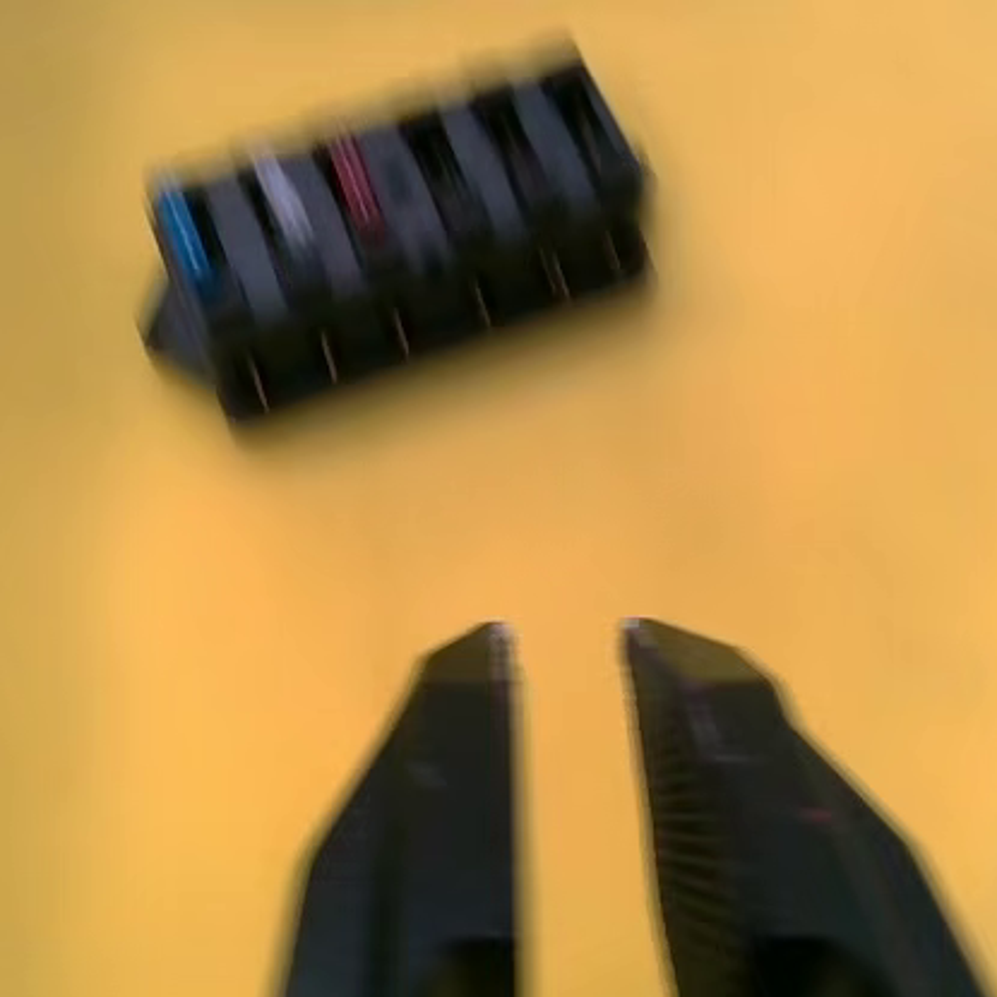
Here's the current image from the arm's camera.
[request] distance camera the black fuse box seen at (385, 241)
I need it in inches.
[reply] 6.6 inches
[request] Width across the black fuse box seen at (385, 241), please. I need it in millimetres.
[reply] 43 millimetres
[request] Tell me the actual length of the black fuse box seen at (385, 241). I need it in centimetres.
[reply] 9.9 centimetres
